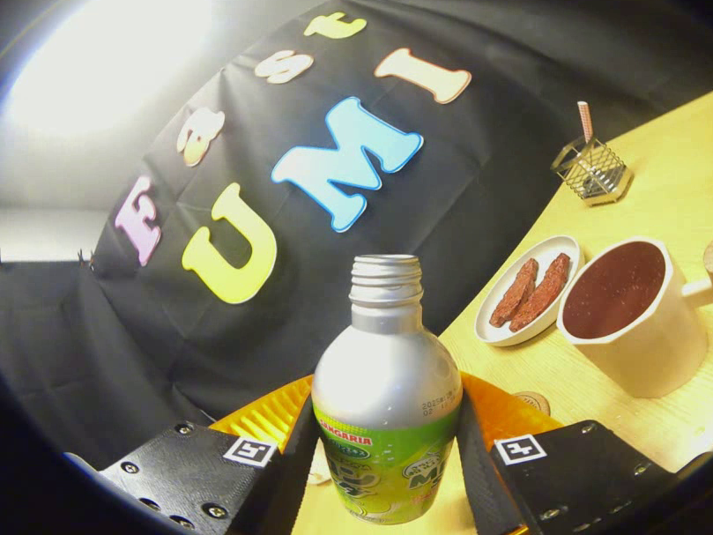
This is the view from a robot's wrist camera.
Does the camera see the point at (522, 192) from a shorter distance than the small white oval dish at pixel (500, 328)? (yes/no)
no

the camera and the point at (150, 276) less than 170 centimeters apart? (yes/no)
yes

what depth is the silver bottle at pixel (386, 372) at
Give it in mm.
96 millimeters

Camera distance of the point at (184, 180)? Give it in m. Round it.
0.77 meters

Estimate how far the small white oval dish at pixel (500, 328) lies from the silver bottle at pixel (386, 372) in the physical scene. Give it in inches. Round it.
12 inches

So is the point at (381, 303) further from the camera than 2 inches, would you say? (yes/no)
yes

